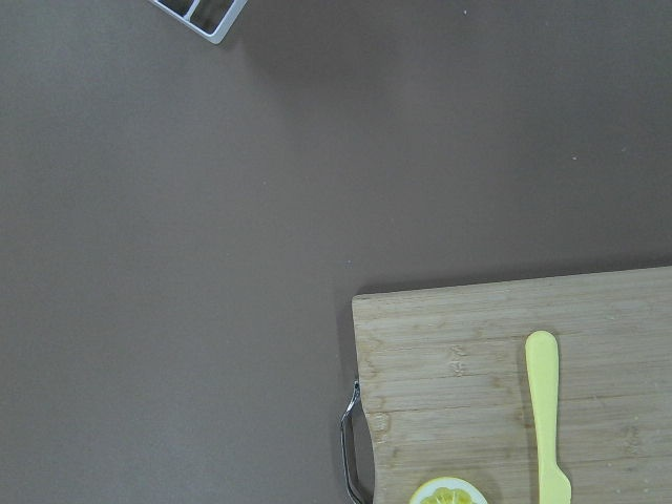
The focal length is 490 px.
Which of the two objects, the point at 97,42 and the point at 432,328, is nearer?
the point at 432,328

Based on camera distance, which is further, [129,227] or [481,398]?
[129,227]

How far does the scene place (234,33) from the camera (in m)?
0.38

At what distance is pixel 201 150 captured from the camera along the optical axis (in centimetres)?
37.8

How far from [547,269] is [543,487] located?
0.16 meters

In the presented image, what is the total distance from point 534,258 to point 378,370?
142 millimetres

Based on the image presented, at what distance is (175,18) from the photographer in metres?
0.38

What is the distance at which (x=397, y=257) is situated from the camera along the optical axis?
1.208 feet

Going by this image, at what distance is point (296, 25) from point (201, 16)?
2.93 inches

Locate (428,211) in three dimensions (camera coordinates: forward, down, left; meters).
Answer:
(0.366, -0.032, -0.069)

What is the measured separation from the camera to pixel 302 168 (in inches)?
14.68

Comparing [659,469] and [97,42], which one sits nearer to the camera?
[659,469]

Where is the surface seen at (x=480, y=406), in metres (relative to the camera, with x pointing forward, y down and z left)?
(0.352, 0.110, -0.104)

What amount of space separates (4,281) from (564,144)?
1.468ft

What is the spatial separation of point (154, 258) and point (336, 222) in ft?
0.48

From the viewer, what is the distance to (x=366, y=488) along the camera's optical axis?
37.2cm

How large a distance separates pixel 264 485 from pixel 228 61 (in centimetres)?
32.9

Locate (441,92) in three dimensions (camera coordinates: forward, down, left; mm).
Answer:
(364, -121, -78)

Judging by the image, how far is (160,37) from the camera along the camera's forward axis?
0.38 m

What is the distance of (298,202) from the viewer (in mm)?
373

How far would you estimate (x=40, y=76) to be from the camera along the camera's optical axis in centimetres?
38.7
